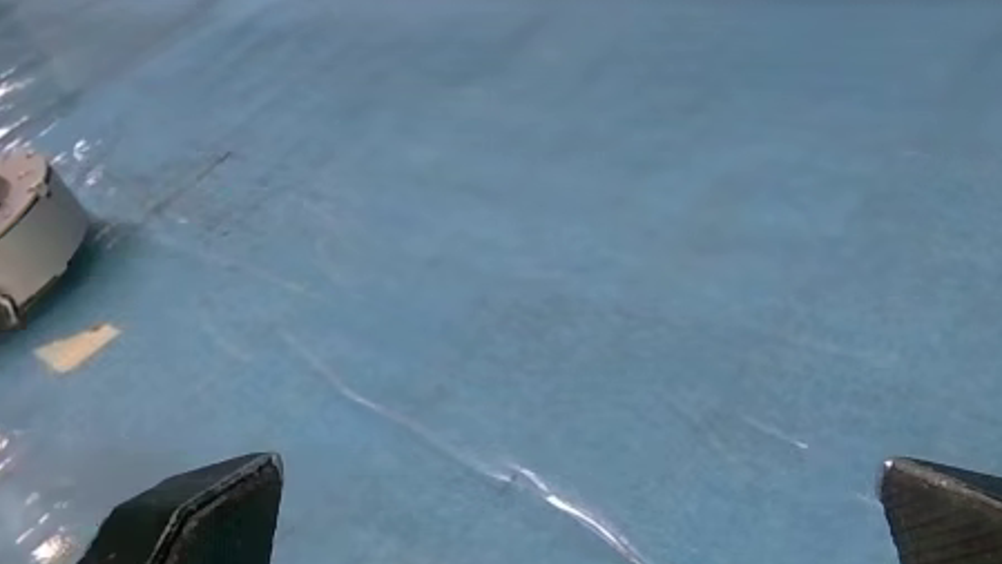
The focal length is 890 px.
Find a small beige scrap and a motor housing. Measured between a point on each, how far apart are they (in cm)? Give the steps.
Small beige scrap: at (74, 339), depth ≈ 32.6 cm
Motor housing: at (27, 257), depth ≈ 34.0 cm
Offset across the image ≈ 4.1 cm
Depth offset = 34.0 − 32.6 = 1.4 cm
Straight-line distance = √(offset across the image² + depth offset²) = √(4.1² + 1.4²) = 4.3 cm
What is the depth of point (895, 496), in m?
0.097
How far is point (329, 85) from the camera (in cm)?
42.6
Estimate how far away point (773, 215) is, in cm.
25.9
